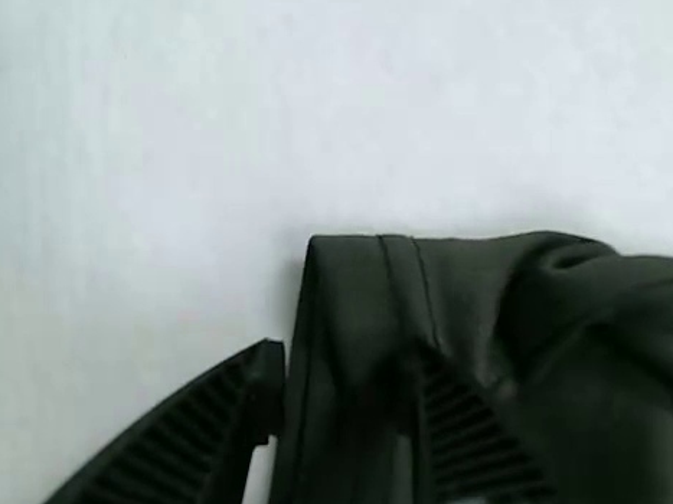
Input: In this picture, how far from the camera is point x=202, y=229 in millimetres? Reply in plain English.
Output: It's roughly 147 mm from the lens.
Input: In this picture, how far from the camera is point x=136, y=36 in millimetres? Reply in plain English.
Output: It's roughly 152 mm from the lens.
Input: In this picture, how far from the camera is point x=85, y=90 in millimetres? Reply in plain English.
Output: It's roughly 149 mm from the lens.
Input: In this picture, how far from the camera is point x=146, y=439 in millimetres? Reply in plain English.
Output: It's roughly 98 mm from the lens.
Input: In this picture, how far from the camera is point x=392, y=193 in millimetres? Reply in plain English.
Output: It's roughly 152 mm from the lens.
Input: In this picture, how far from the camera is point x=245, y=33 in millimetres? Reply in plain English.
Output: It's roughly 154 mm from the lens.
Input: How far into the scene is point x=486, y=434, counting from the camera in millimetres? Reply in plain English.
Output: 102 mm or so.
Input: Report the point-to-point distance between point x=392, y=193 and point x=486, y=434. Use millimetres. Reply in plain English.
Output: 66 mm
